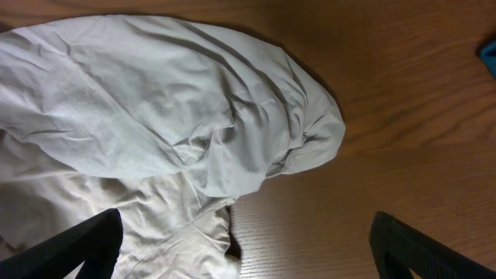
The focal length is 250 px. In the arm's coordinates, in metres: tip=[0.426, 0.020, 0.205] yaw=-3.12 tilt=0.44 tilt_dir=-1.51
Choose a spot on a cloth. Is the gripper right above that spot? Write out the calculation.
Cloth: at (163, 111)
Spot straight below the gripper: (249, 170)
Offset right in the picture: about -0.106 m
Offset up in the picture: about 0.071 m
Picture right, in the arm's axes = (cos(yaw), sin(yaw)) = (cos(-3.12), sin(-3.12)) = (-1.000, -0.022)
Picture up, in the arm's axes = (-sin(yaw), cos(yaw)) = (0.022, -1.000)
Move = offset right * picture right + offset up * picture up = -0.106 * (-1.000, -0.022) + 0.071 * (0.022, -1.000) = (0.108, -0.069) m
Target = tip + move = (0.426, 0.020) + (0.108, -0.069) = (0.534, -0.049) m
Length of the move = sqrt(0.108^2 + (-0.069)^2) = 0.128 m
Lined up (within 0.02 m)? 0.128 >= 0.02, so no
